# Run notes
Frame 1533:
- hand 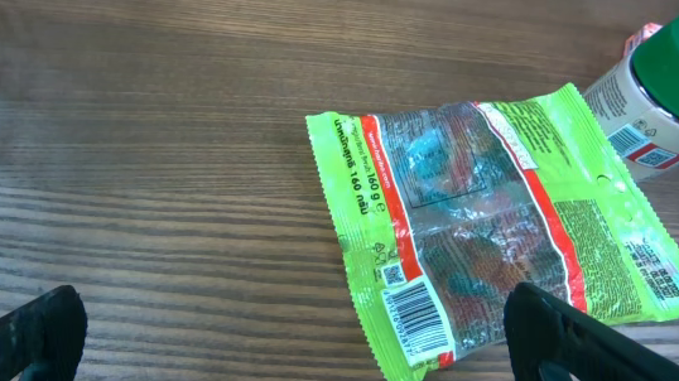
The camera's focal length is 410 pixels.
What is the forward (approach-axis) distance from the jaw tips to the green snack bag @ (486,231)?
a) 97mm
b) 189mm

a) 97mm

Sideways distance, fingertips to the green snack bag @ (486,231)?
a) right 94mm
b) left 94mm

a) right 94mm

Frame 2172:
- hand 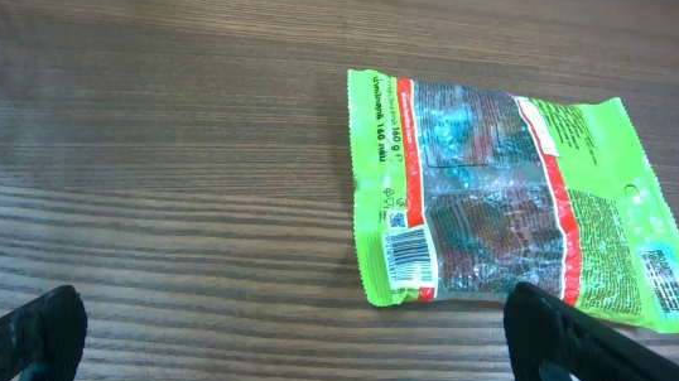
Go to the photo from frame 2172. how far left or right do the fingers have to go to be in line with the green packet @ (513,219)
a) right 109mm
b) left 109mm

a) right 109mm

